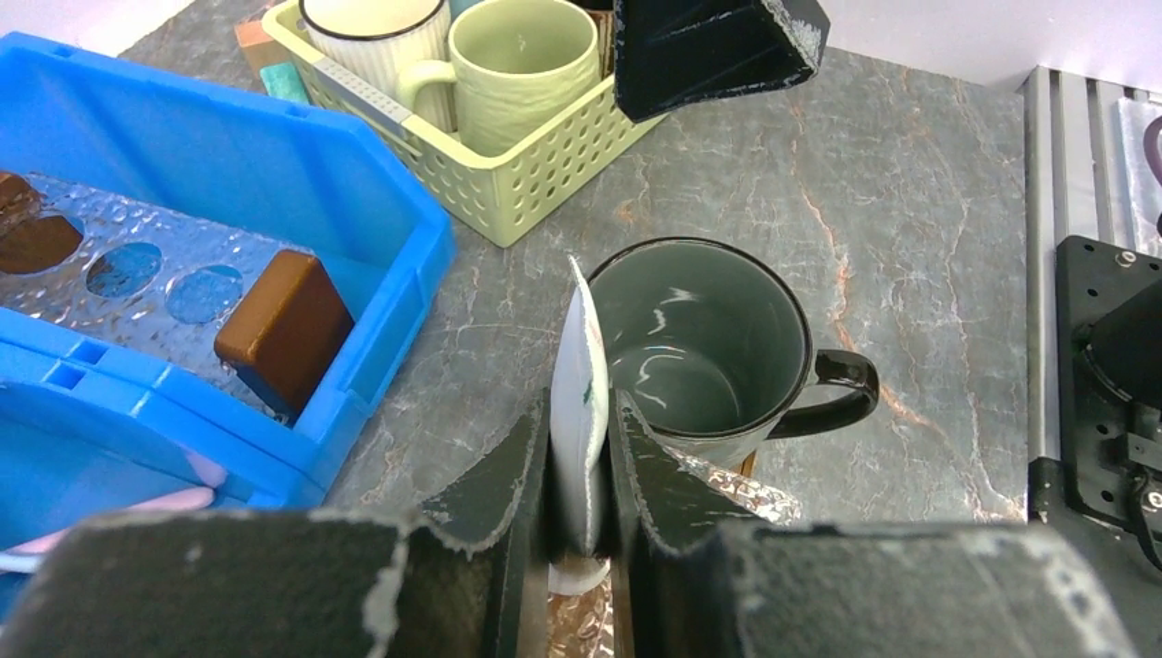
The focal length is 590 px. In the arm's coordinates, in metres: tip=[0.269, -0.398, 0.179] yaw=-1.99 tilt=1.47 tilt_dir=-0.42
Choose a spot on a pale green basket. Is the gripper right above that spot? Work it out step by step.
Pale green basket: pixel (502, 191)
Going straight down, the gripper lands at: (582, 404)
Offset right in the picture ≈ -0.045 m
Offset up in the picture ≈ 0.182 m
Picture right, in the arm's axes = (cos(yaw), sin(yaw)) = (cos(-1.99), sin(-1.99)) = (-0.407, -0.913)
Picture up, in the arm's axes = (-sin(yaw), cos(yaw)) = (0.913, -0.407)
Move = offset right × picture right + offset up × picture up = -0.045 × (-0.407, -0.913) + 0.182 × (0.913, -0.407) = (0.184, -0.033) m
Goal = tip + move = (0.269, -0.398) + (0.184, -0.033) = (0.453, -0.431) m
Length of the move = √(0.184² + (-0.033)²) = 0.187 m
Lined up (within 0.02 m)? 0.187 ≥ 0.02, so no
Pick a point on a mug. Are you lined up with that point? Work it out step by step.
Mug: pixel (715, 359)
Going straight down, the gripper lands at: (582, 404)
Offset right in the picture ≈ 0.066 m
Offset up in the picture ≈ 0.083 m
Picture right, in the arm's axes = (cos(yaw), sin(yaw)) = (cos(-1.99), sin(-1.99)) = (-0.407, -0.913)
Picture up, in the arm's axes = (-sin(yaw), cos(yaw)) = (0.913, -0.407)
Move = offset right × picture right + offset up × picture up = 0.066 × (-0.407, -0.913) + 0.083 × (0.913, -0.407) = (0.049, -0.094) m
Goal = tip + move = (0.269, -0.398) + (0.049, -0.094) = (0.318, -0.492) m
Length of the move = √(0.049² + (-0.094)²) = 0.106 m
Lined up (within 0.02 m)? 0.106 ≥ 0.02, so no
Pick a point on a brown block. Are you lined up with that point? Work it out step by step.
Brown block: pixel (280, 339)
Going straight down, the gripper lands at: (582, 404)
Offset right in the picture ≈ -0.137 m
Offset up in the picture ≈ 0.078 m
Picture right, in the arm's axes = (cos(yaw), sin(yaw)) = (cos(-1.99), sin(-1.99)) = (-0.407, -0.913)
Picture up, in the arm's axes = (-sin(yaw), cos(yaw)) = (0.913, -0.407)
Move = offset right × picture right + offset up × picture up = -0.137 × (-0.407, -0.913) + 0.078 × (0.913, -0.407) = (0.127, 0.093) m
Goal = tip + move = (0.269, -0.398) + (0.127, 0.093) = (0.396, -0.305) m
Length of the move = √(0.127² + 0.093²) = 0.157 m
Lined up (within 0.02 m)? 0.157 ≥ 0.02, so no
